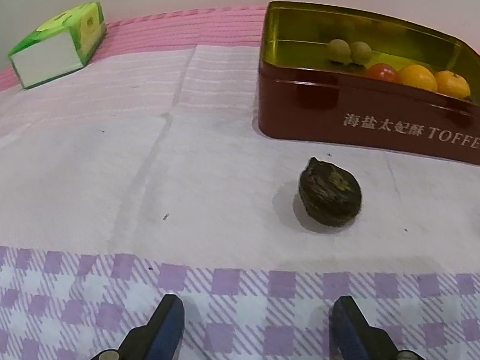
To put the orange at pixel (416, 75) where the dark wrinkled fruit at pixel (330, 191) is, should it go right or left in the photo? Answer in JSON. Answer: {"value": "left"}
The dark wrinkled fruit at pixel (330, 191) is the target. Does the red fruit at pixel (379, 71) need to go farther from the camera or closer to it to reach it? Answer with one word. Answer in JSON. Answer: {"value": "closer"}
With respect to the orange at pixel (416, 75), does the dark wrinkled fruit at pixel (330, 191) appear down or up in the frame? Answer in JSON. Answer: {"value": "down"}
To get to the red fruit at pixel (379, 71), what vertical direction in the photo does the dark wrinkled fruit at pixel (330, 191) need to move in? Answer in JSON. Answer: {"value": "up"}
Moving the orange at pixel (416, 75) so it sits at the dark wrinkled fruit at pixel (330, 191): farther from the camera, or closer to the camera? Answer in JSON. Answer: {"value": "closer"}
